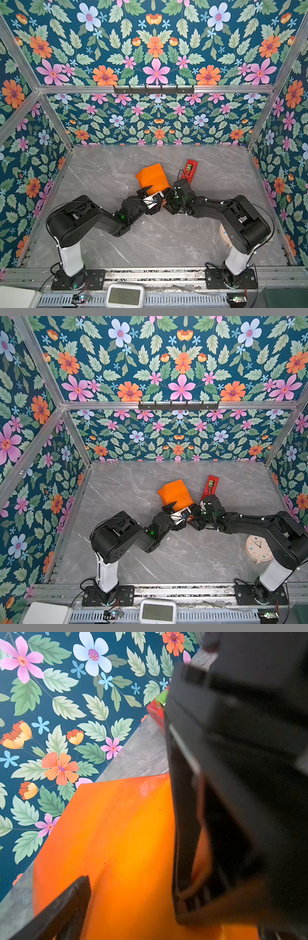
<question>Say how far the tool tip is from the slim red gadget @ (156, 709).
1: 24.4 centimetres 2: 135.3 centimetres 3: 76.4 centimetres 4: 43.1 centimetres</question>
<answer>1: 24.4 centimetres</answer>
